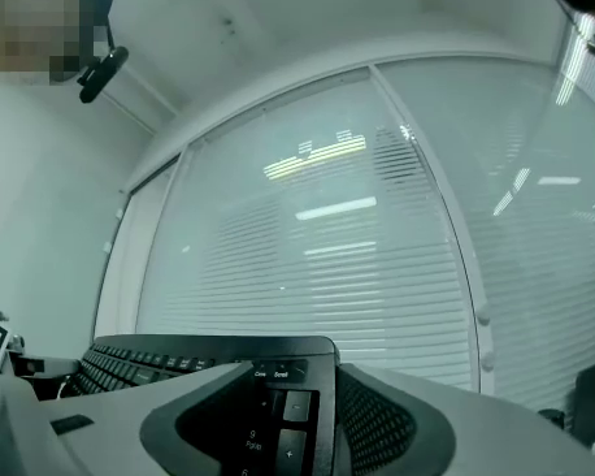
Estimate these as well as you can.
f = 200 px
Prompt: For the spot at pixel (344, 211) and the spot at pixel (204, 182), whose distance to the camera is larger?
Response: spot at pixel (204, 182)

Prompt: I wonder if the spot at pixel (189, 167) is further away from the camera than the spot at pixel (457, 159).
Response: yes

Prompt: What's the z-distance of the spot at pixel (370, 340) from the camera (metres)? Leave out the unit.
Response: 0.366

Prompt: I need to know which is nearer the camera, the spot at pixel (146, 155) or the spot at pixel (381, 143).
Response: spot at pixel (381, 143)

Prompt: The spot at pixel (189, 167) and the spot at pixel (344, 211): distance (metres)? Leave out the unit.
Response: 1.067

